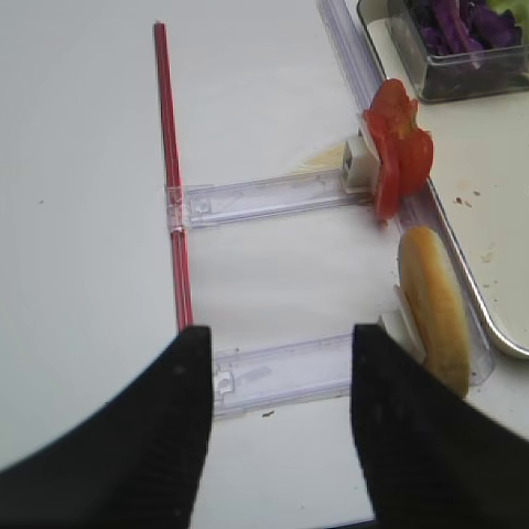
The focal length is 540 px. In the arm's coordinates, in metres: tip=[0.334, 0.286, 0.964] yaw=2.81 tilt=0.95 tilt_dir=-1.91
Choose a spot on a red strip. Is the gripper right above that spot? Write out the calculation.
Red strip: at (183, 300)
Spot straight below the gripper: (278, 501)
Gap right in the image ≈ -0.063 m
Gap up in the image ≈ 0.123 m
Image right, in the arm's axes = (cos(yaw), sin(yaw)) = (cos(2.81), sin(2.81)) = (-0.946, 0.326)
Image up, in the arm's axes = (-sin(yaw), cos(yaw)) = (-0.326, -0.946)
Move = gap right · image right + gap up · image up = -0.063 · (-0.946, 0.326) + 0.123 · (-0.326, -0.946) = (0.019, -0.137) m
Goal = tip + move = (0.334, 0.286) + (0.019, -0.137) = (0.353, 0.149) m
Distance to move = √(0.019² + (-0.137)²) = 0.138 m
Lined up (within 0.02 m)? 0.138 ≥ 0.02, so no
